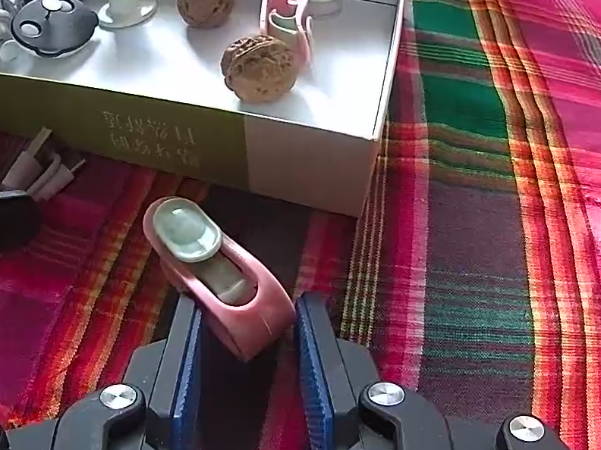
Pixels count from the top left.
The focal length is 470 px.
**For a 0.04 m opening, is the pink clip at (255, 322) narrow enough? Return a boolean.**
True

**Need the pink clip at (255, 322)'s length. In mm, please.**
50 mm.

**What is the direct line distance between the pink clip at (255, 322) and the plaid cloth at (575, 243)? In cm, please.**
11.8 cm.

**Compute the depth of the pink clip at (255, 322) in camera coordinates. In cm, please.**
11.2 cm.

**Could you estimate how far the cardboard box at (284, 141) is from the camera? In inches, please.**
5.1 in.

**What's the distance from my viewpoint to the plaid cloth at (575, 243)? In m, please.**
0.135 m.

